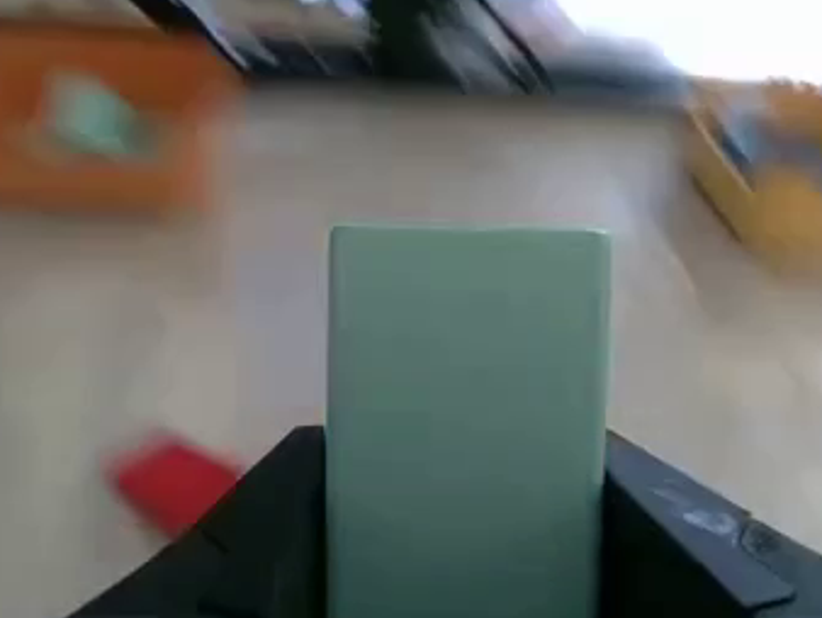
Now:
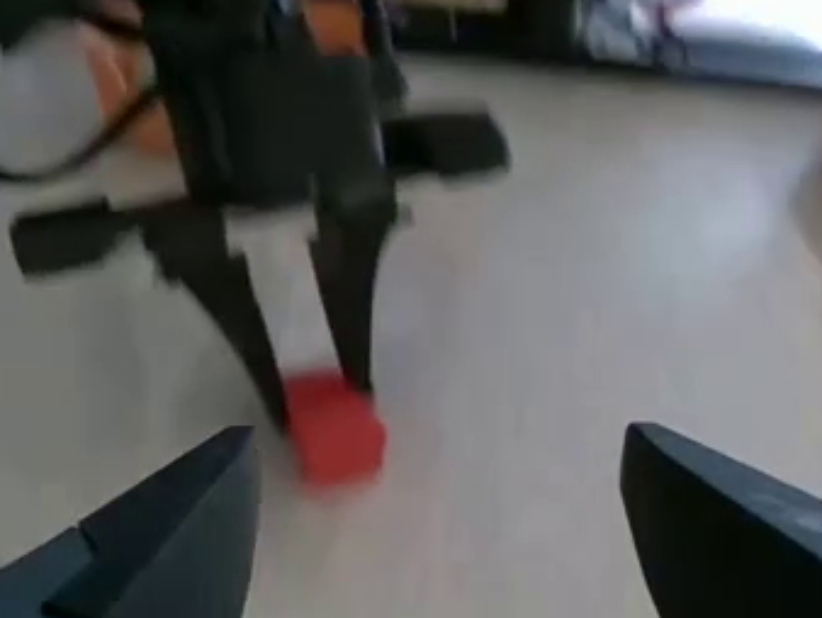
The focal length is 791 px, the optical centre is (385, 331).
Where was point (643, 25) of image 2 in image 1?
[506, 53]
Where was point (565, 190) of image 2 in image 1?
[444, 216]
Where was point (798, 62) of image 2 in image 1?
[651, 83]
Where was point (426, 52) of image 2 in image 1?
[298, 84]
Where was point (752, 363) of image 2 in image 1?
[634, 372]
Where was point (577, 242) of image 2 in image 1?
hidden
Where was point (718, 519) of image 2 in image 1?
on the gripper
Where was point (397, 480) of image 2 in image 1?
hidden
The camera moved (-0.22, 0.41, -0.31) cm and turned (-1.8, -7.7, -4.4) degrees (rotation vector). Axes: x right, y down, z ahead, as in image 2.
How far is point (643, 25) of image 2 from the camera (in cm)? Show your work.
Match in image 1: (506, 53)
Lens distortion: small
With the camera's turn undone = (506, 53) rotated by (1.8, 7.7, 4.4) degrees = (643, 30)
Shift in y = 30 − 25 = 5 px, too small to triangulate
Estimated depth ≈ 58.3 cm
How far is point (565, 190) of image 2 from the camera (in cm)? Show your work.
Match in image 1: (444, 216)
Lens distortion: small
With the camera's turn undone = (444, 216) rotated by (1.8, 7.7, 4.4) degrees = (563, 197)
Shift in y = 197 − 190 = 7 px, too small to triangulate
Estimated depth ≈ 46.2 cm
